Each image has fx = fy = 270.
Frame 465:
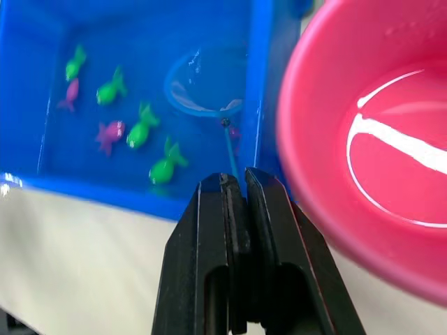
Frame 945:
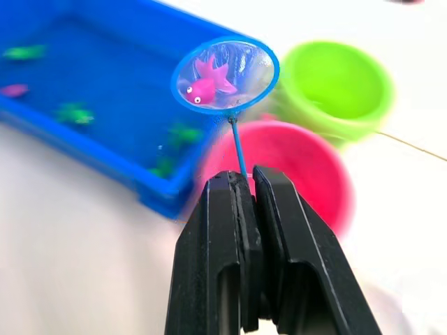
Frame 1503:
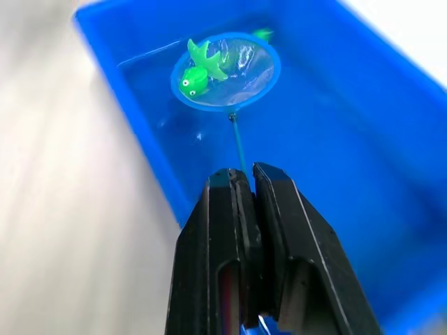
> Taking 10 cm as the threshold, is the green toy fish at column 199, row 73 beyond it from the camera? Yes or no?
yes
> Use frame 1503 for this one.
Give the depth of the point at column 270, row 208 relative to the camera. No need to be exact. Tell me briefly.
Somewhere near 7 cm.
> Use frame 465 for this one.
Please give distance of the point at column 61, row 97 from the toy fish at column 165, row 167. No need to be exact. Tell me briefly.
About 17 cm.
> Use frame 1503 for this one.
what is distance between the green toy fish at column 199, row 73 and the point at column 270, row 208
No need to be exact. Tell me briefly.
About 15 cm apart.
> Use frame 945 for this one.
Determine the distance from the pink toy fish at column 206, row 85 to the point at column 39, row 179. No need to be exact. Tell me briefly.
About 21 cm apart.
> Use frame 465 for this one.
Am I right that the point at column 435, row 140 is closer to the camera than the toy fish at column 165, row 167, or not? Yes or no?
yes
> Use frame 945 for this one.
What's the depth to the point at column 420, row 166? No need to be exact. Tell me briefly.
Around 32 cm.
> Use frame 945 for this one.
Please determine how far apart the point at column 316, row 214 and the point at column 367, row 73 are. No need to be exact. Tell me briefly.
Roughly 27 cm in a straight line.
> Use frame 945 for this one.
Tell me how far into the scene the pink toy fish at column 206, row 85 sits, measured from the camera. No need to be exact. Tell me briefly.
Estimated at 18 cm.
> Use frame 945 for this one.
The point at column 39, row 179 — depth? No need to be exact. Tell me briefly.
Looks like 27 cm.
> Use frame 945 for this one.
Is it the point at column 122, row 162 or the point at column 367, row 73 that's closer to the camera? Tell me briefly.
The point at column 122, row 162 is in front.
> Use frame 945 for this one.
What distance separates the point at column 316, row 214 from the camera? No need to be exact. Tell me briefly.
It's 7 cm away.
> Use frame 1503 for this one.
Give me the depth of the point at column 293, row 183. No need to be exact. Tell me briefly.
Roughly 7 cm.
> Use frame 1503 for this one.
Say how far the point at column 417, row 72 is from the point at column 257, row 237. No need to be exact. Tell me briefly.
I get 18 cm.
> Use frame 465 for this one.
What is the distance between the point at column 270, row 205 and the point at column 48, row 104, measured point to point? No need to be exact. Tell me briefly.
Estimated: 30 cm.
